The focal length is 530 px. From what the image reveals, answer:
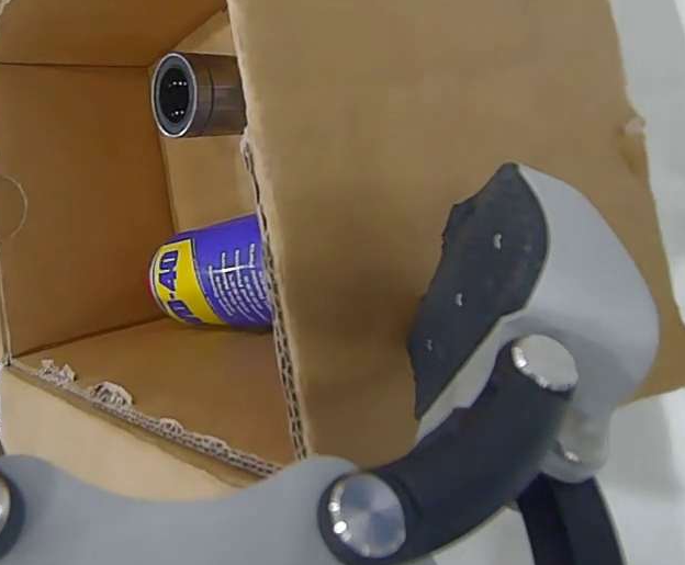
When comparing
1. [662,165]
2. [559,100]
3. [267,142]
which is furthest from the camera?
[662,165]

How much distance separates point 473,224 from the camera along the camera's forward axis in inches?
4.14

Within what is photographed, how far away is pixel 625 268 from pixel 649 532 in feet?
0.685

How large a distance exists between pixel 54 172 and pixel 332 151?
351 mm

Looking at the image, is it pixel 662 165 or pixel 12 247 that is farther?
pixel 12 247

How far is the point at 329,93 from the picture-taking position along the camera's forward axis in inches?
5.13

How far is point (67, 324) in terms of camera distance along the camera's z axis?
1.338 feet

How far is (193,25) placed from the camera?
371 mm

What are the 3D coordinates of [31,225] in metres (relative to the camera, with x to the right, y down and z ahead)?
(-0.248, -0.038, 0.380)

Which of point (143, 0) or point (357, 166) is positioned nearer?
point (357, 166)

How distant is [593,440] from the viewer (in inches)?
3.47

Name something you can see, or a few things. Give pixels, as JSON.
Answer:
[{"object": "can", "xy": [213, 279]}]

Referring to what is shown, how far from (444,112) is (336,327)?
0.064 meters

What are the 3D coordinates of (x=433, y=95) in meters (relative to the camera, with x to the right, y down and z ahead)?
(0.025, -0.050, 0.145)

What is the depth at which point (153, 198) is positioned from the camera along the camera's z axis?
45.4 cm

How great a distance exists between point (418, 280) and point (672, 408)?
145 millimetres

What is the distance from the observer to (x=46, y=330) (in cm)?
39.6

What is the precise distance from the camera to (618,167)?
0.573 feet
